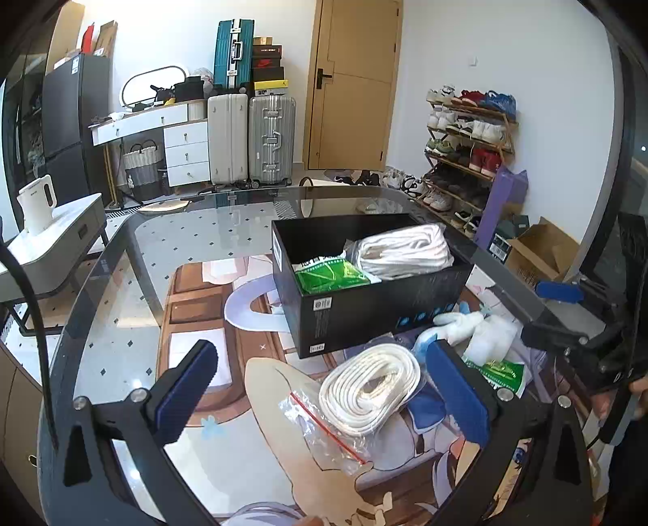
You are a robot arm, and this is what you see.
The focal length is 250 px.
can see the black cardboard box: 1
pixel (522,316) range from camera (cm): 26
nearest pick (pixel (529,211), pixel (339,334)): pixel (339,334)
printed anime mat pixel: (259,405)
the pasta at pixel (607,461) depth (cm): Not in the image
